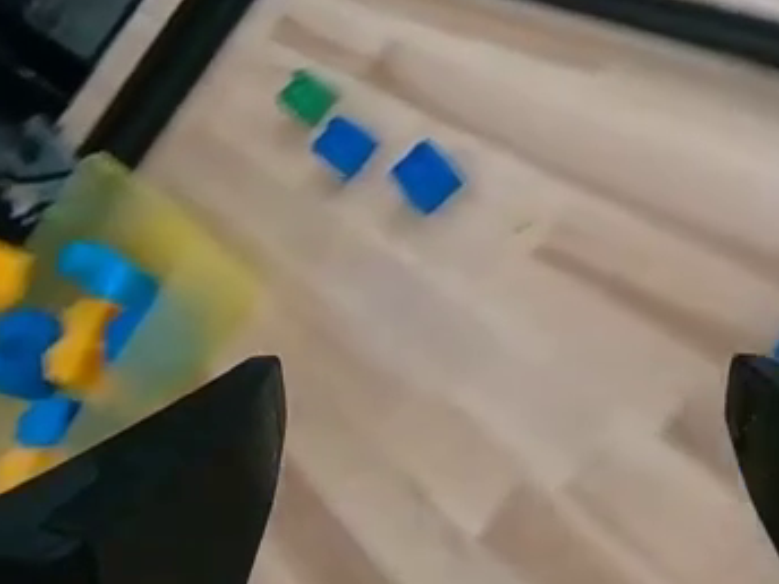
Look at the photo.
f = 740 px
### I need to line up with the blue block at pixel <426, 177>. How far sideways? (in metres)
0.022 to the left

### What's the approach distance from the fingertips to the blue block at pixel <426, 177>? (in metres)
0.338

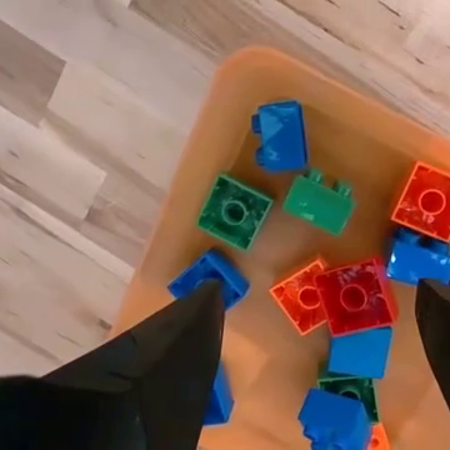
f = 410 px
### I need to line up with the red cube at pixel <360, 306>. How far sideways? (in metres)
0.027 to the right

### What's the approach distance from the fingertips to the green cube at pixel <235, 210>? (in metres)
0.117

